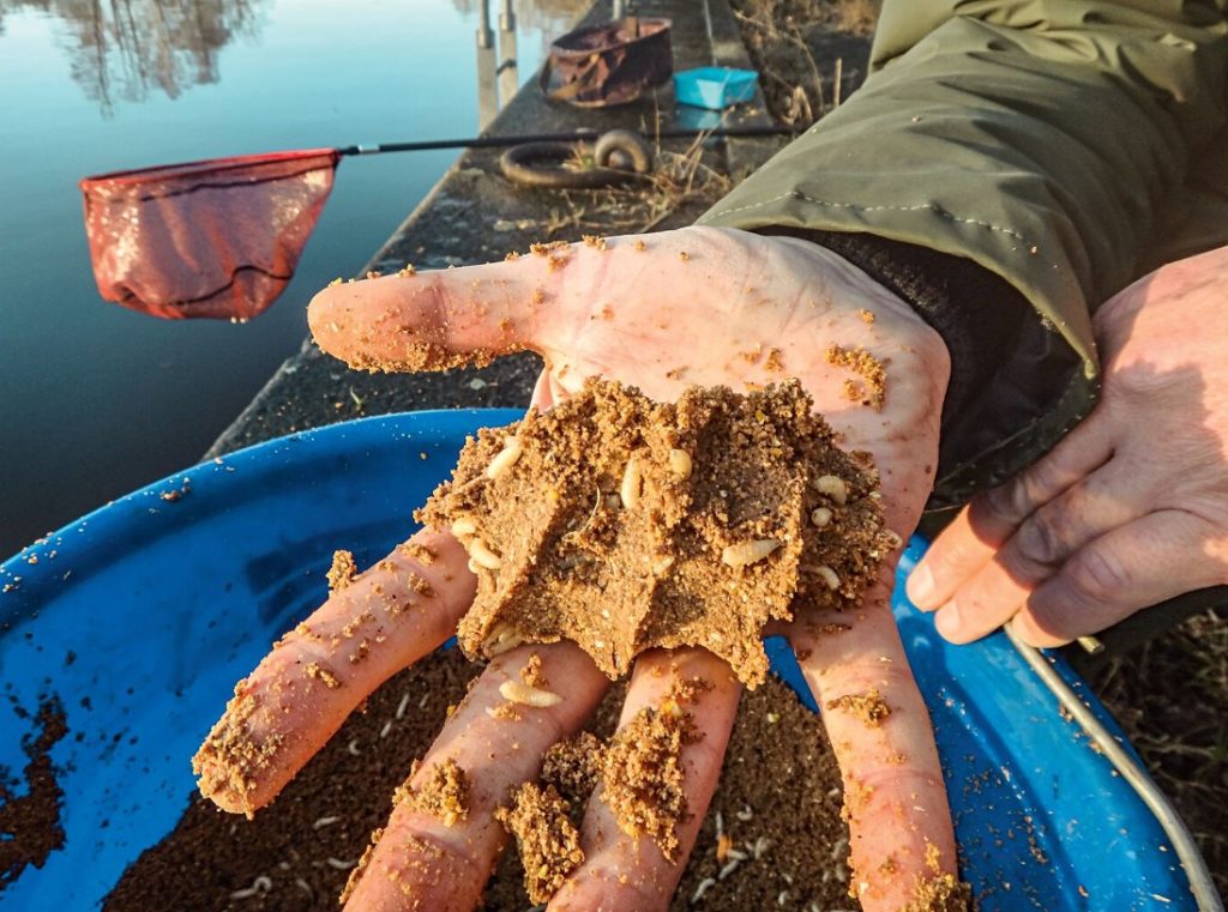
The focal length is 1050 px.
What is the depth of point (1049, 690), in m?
0.97
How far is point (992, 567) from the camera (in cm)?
101.0
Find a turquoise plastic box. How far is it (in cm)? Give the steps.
Location: (715, 86)
Endpoints: (674, 89), (754, 85)
Span in pixels = √((754 - 674)² + (89 - 85)²) = 80 px
Real span ≈ 20.1 cm
Distance = focal length · real span / span in pixels = 1050 · 20.1 / 80 = 263.8 cm
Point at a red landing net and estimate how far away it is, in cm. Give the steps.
Location: (204, 233)
Endpoints: (91, 259), (326, 198)
Span in pixels = √((326 - 91)² + (259 - 198)²) = 243 px
Real span ≈ 37.9 cm
Distance = focal length · real span / span in pixels = 1050 · 37.9 / 243 = 163.8 cm
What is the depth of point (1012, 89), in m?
1.07
